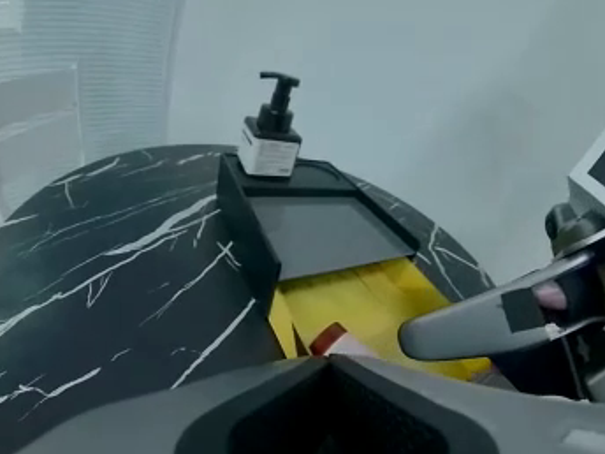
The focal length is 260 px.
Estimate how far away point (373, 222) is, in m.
0.388
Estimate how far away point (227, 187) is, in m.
0.360
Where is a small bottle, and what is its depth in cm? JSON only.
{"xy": [269, 145], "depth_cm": 33.8}
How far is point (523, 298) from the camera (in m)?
0.106
